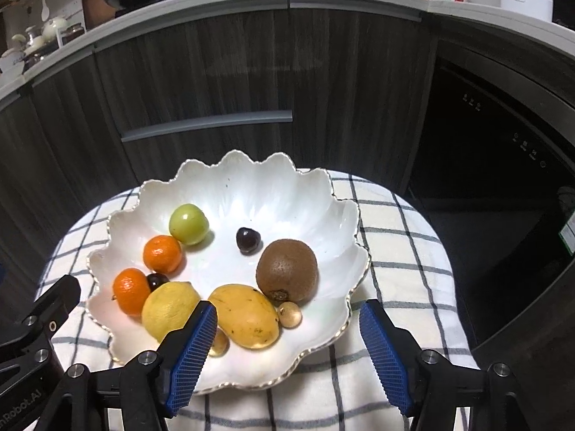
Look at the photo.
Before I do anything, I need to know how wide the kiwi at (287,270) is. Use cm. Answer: 5.9 centimetres.
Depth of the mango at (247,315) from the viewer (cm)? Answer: 21.6 centimetres.
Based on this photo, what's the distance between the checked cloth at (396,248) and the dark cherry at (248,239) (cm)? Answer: 17.9 centimetres.
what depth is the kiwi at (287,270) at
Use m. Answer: 0.231 metres.
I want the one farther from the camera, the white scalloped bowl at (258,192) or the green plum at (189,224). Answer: The white scalloped bowl.
